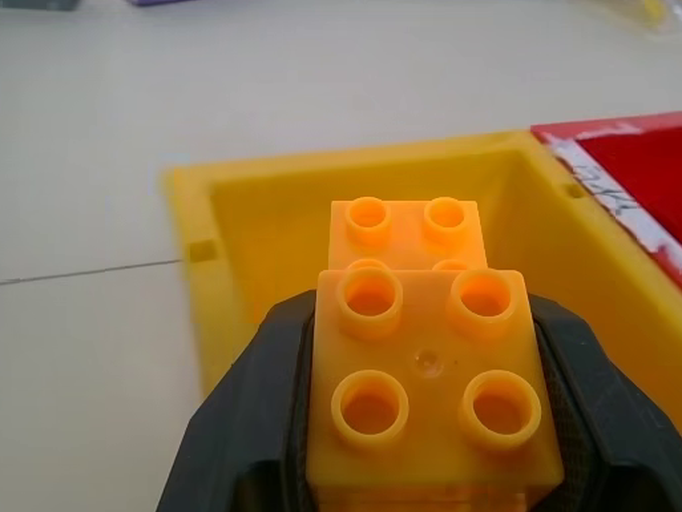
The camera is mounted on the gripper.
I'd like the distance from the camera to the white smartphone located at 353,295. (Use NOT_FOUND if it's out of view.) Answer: NOT_FOUND
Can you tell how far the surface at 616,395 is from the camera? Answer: 2.5 in.
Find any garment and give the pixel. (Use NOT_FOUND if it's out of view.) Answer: NOT_FOUND
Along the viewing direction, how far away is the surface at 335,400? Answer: 2.7 in.
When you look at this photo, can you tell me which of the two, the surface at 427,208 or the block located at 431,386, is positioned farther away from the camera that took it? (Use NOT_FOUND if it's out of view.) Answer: The surface at 427,208.
